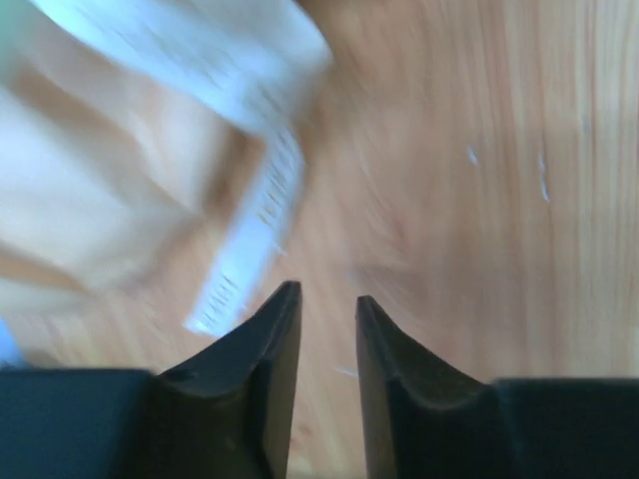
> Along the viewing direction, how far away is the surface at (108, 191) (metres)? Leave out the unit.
0.184
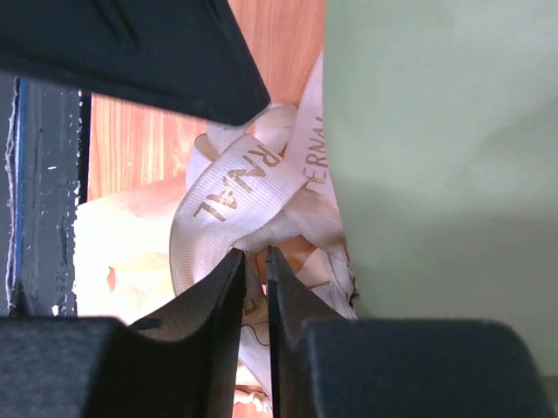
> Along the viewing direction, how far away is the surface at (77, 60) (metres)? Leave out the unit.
0.068
